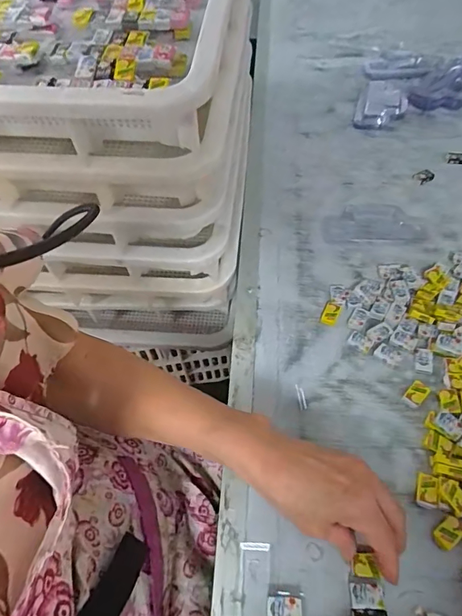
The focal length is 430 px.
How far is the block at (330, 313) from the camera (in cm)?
49.2
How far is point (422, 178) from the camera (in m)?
0.611
